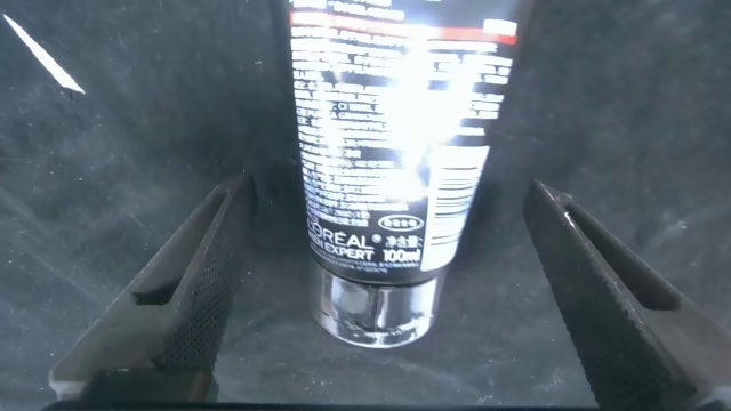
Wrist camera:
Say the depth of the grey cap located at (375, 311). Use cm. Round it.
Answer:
Roughly 11 centimeters
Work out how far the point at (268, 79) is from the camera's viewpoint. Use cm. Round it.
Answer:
Roughly 11 centimeters
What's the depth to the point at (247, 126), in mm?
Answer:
Roughly 119 millimeters
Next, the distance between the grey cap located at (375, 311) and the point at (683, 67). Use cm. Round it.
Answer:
Roughly 13 centimeters
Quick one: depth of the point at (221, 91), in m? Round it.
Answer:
Roughly 0.11 meters
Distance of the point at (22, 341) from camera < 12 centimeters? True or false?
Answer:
False
